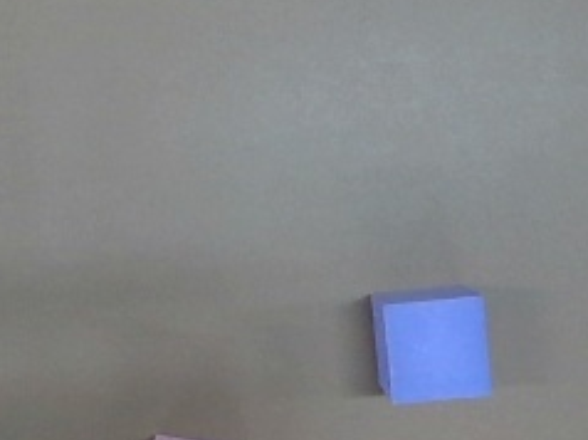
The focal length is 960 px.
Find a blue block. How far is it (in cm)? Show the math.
Position in the image: (433, 349)
Edge pixels: (375, 349), (488, 340)
Size in the image = √((488 - 375)² + (349 - 340)²) = 113 px
Physical size ≈ 6.6 cm
Distance = focal length · physical size / size in the image = 960 · 6.6 / 113 = 56.1 cm
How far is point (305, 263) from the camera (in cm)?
61.8
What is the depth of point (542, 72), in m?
0.61
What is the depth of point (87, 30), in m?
0.61
